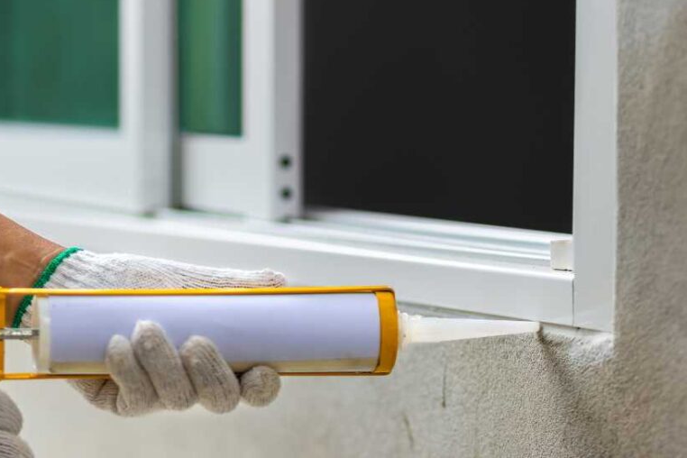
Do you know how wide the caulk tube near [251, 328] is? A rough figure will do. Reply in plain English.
47 millimetres wide.

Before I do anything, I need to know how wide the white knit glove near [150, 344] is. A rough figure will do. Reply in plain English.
About 107 millimetres.

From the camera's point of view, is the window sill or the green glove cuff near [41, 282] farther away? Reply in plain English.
The window sill is deeper.

